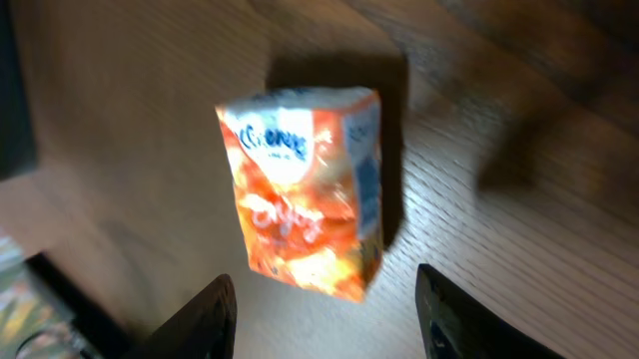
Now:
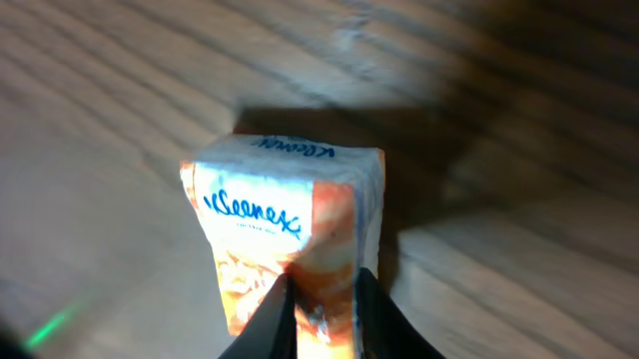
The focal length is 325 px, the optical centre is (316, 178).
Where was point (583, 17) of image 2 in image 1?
out of view
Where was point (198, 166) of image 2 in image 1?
moved
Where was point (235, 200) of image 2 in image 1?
moved
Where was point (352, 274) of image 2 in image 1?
on the gripper
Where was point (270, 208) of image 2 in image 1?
moved
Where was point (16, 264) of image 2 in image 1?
[249, 294]
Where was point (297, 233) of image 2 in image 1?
moved
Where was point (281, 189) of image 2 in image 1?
moved
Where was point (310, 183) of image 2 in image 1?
moved
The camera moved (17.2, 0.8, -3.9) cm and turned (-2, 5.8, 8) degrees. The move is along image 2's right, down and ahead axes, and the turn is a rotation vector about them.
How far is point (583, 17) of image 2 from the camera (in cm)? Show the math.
Match in image 1: out of view, so can't triangulate
Depth: about 6.3 cm
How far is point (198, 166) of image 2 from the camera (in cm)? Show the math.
Match in image 1: it moved, so can't triangulate
Depth: about 9.3 cm
